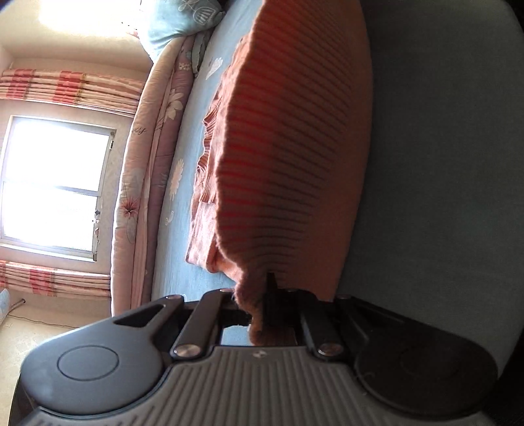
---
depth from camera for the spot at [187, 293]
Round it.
54 centimetres
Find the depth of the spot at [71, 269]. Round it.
202 centimetres
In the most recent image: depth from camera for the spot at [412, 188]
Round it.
15 centimetres
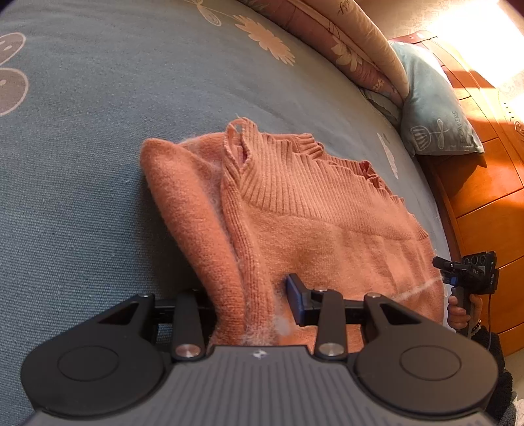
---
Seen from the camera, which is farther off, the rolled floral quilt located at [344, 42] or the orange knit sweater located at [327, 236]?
The rolled floral quilt
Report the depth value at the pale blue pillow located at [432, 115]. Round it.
71 centimetres
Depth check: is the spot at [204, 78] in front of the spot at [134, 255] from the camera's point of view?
No
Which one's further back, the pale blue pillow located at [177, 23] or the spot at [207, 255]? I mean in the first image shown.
The pale blue pillow located at [177, 23]
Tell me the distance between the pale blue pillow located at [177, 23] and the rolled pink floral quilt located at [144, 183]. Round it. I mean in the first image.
75 centimetres
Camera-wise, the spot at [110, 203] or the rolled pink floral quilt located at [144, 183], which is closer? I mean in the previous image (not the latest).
The rolled pink floral quilt located at [144, 183]
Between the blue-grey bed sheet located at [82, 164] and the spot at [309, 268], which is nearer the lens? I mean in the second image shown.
The blue-grey bed sheet located at [82, 164]
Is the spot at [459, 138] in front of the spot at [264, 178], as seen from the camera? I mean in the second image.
No
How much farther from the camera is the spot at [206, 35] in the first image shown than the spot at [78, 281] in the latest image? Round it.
76 centimetres
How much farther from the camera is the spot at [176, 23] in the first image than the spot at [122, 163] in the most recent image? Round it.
65 centimetres
